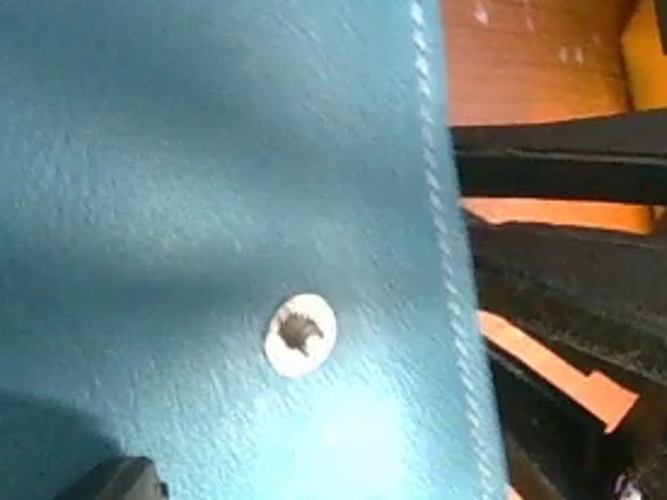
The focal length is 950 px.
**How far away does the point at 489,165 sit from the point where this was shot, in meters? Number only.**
0.154

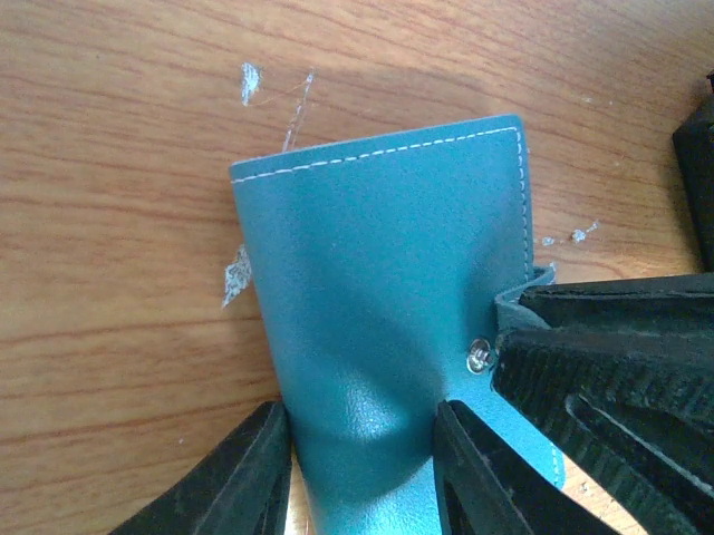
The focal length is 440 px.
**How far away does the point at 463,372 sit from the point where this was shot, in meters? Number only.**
0.096

